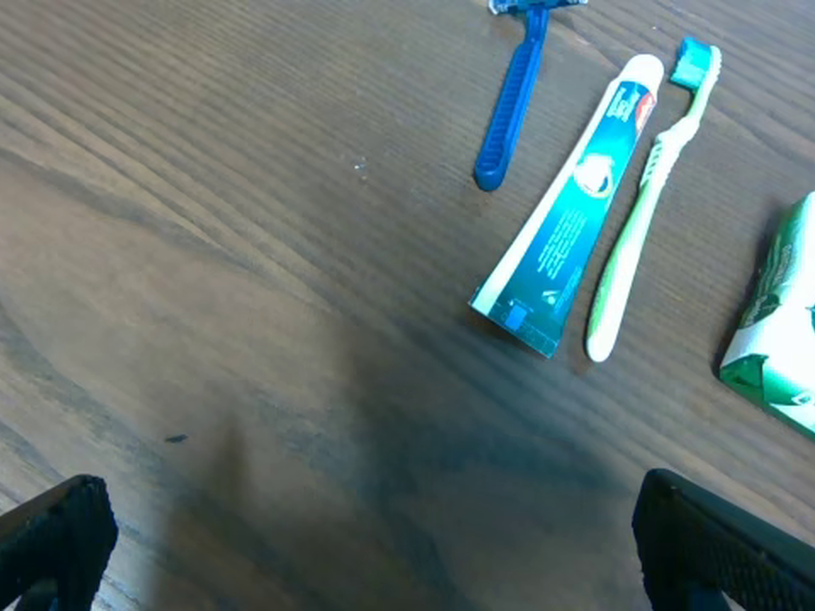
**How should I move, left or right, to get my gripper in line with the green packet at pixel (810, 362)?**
right

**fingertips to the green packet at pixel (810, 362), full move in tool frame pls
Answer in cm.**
right 14.4, down 2.0, forward 7.8

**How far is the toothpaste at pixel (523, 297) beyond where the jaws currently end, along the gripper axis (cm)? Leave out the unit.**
10.0

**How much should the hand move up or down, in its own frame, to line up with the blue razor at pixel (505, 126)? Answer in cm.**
up 3.9

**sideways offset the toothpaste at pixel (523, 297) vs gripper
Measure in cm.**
right 5.6

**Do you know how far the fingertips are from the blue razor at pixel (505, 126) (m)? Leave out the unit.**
0.180

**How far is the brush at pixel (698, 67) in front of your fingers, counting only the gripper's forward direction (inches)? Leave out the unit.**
8.1

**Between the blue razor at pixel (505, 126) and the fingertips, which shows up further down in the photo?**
the fingertips

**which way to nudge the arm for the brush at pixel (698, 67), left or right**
right

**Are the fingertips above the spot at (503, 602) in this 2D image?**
yes

